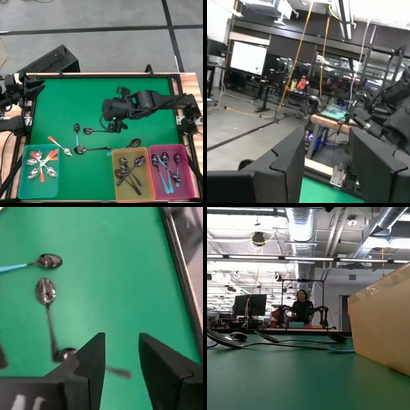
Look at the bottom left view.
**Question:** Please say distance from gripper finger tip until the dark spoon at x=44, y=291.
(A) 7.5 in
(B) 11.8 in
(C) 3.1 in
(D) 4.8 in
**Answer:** (B)

